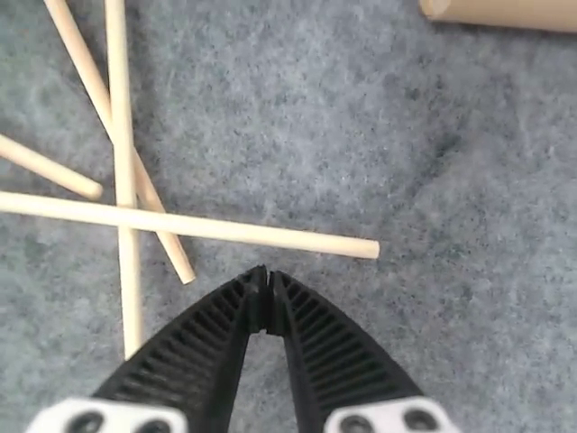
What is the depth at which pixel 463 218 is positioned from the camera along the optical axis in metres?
0.16

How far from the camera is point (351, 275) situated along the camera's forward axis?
0.484 feet

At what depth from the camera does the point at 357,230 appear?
0.487 feet

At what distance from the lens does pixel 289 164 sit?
14.5cm

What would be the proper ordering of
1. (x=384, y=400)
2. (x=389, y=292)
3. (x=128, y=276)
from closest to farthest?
(x=384, y=400), (x=128, y=276), (x=389, y=292)

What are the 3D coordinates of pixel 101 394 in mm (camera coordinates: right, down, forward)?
(-38, 34, 79)

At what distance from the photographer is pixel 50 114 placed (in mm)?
128

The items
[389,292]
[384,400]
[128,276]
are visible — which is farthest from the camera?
[389,292]

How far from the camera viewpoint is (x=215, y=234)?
0.12 meters

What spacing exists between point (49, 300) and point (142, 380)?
0.211 ft

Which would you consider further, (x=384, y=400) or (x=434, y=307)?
(x=434, y=307)

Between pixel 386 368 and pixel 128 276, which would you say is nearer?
pixel 386 368

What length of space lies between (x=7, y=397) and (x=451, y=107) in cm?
18.2

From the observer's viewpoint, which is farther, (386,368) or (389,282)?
(389,282)

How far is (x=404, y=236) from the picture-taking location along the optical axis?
0.15 meters

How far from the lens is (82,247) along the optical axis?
13.0 cm

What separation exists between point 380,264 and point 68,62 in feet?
0.41

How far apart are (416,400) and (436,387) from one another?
8.5 centimetres

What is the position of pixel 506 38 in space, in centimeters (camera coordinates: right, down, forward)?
(8.3, -7.1, 16.2)

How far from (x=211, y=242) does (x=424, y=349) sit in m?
0.09

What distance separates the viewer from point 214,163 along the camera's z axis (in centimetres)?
13.9

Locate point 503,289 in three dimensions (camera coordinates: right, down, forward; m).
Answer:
(0.080, 0.028, 0.160)
